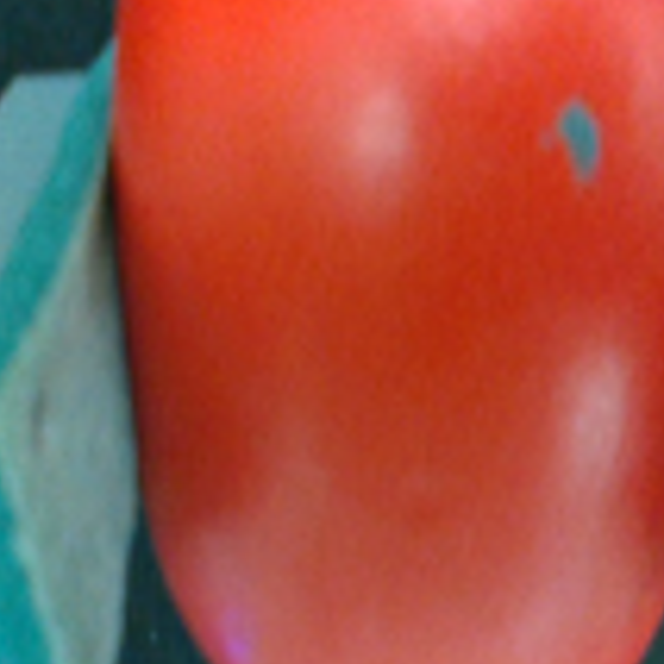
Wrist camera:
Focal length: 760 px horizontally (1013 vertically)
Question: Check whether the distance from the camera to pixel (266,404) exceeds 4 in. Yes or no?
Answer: No.

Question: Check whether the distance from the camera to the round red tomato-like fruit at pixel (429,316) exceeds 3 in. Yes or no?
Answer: No.

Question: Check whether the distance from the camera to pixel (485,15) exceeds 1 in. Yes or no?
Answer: Yes.

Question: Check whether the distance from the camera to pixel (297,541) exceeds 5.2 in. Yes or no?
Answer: No.

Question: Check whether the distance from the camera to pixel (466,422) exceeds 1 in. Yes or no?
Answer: Yes.

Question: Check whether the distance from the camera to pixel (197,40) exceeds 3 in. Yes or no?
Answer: No.

